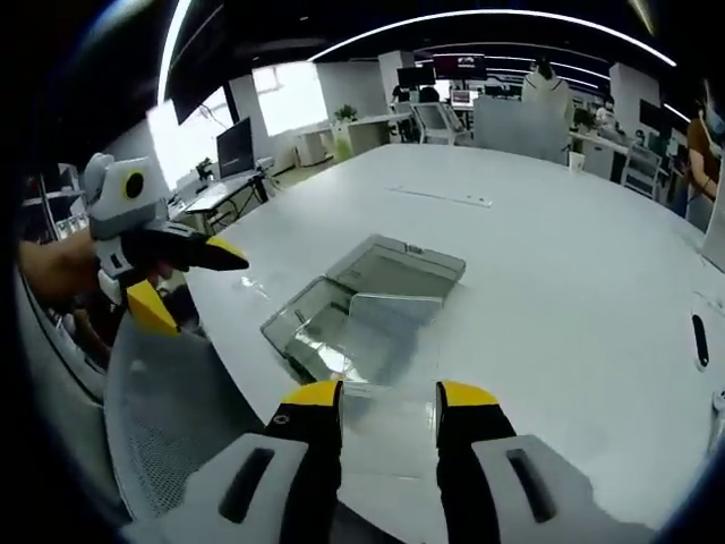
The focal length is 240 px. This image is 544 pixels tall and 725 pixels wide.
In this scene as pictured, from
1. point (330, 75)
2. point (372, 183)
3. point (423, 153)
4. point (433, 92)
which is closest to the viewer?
point (372, 183)

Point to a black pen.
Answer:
(700, 340)

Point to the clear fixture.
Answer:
(363,300)

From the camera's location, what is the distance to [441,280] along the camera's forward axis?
0.313m

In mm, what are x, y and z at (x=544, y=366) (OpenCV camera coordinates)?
(186, 104, 211)

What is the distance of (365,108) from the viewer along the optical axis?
15.455 ft

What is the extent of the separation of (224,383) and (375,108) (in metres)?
6.353

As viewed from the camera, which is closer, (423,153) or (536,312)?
(536,312)

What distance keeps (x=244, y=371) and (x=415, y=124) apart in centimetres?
423.5

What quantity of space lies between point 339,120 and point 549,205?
4.247m

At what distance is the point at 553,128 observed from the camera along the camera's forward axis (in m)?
0.812

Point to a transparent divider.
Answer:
(385,340)

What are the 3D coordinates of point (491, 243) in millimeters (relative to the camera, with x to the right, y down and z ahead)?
(197, -58, 394)

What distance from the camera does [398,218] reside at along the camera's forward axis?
1.679ft

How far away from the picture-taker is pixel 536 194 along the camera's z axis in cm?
52.9

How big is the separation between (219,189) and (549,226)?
1158mm

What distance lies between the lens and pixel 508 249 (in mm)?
374

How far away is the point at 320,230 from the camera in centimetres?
53.0

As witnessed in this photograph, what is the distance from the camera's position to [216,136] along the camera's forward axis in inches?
30.61

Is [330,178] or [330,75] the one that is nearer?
[330,178]
